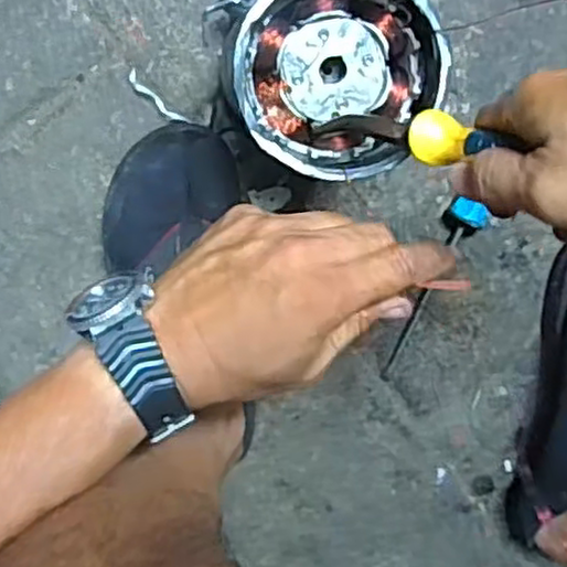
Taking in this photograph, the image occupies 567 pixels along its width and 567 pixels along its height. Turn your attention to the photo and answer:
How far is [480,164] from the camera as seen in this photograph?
1.055 ft

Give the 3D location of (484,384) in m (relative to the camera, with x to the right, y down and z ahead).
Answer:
(0.164, 0.077, 0.673)

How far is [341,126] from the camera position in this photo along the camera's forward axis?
0.424m

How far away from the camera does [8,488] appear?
34.1cm

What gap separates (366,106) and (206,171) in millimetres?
170

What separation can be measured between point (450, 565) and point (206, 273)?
0.442 m

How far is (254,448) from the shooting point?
670 mm

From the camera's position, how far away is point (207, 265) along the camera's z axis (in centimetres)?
37.5

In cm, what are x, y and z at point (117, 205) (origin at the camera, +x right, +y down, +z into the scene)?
(-12.6, -6.0, 57.7)

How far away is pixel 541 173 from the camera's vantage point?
29.3 cm

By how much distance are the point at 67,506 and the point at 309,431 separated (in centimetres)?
34.7

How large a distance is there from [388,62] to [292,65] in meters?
0.054

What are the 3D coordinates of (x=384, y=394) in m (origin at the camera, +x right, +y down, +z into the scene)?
(0.081, 0.085, 0.666)

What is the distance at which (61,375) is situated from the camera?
14.11 inches

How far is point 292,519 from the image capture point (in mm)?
693

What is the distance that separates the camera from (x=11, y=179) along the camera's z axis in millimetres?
595

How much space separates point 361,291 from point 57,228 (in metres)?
0.328
